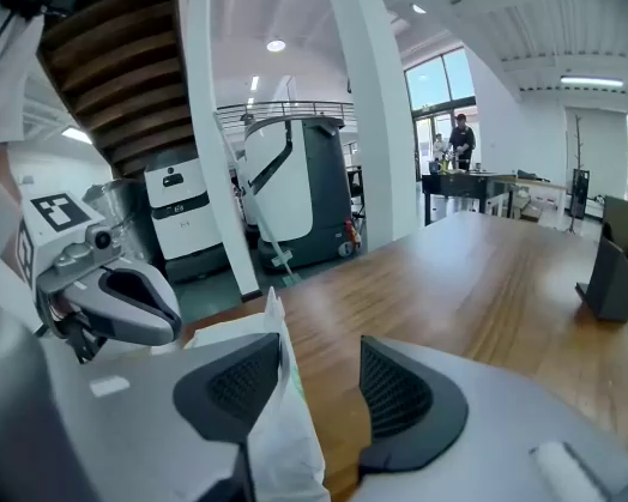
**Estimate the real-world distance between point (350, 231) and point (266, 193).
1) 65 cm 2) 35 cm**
1)

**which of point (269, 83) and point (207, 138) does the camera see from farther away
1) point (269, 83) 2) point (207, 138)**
1)

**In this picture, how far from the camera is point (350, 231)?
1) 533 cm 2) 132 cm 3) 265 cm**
2)

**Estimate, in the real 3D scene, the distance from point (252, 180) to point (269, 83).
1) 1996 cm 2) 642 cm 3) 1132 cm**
2)

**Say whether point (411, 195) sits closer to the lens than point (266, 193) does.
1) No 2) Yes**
2)

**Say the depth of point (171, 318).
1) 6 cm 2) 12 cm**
2)

